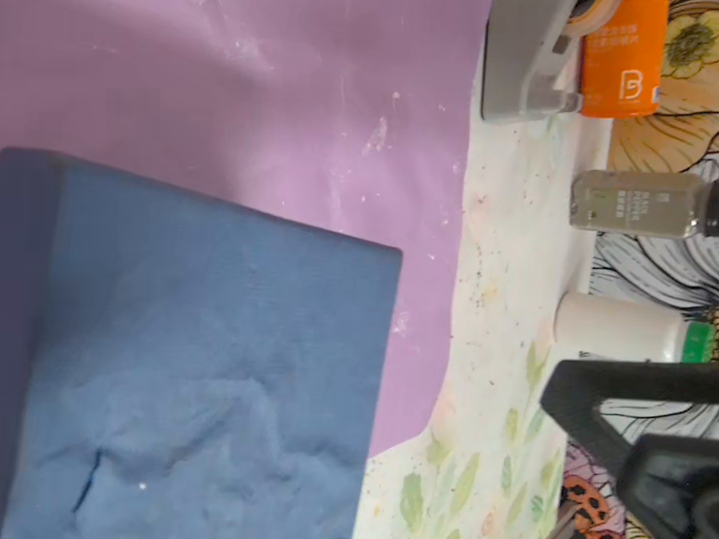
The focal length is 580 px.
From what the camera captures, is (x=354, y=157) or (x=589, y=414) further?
(x=354, y=157)

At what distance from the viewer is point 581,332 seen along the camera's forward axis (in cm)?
60.9

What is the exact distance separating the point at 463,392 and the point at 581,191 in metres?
0.225

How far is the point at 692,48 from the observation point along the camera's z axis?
27.31 inches

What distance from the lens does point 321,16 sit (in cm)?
26.5

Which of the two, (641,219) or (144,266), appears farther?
(641,219)

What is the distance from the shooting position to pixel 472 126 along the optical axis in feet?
1.347

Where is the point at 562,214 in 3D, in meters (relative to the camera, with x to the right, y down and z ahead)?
(0.167, -0.047, 0.582)

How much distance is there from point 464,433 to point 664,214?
24.0 cm

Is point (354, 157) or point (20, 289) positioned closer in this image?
point (20, 289)

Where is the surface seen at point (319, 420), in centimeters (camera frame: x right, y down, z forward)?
(-1.4, 4.2, 17.7)

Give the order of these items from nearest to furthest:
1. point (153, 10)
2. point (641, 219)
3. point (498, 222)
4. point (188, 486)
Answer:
1. point (188, 486)
2. point (153, 10)
3. point (498, 222)
4. point (641, 219)

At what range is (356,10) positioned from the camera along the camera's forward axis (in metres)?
0.285

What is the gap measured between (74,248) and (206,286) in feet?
0.117

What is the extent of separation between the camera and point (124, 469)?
0.387ft

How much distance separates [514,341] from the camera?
1.762 ft

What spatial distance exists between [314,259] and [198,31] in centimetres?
10.3

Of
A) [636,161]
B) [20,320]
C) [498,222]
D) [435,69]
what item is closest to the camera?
[20,320]

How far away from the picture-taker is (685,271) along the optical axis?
2.359ft

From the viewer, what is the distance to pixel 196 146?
21.4 centimetres

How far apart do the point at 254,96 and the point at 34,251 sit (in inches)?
6.02

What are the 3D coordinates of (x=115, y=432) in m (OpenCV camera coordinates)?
(-0.051, 0.032, 0.114)

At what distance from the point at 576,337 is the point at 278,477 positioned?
1.623 ft
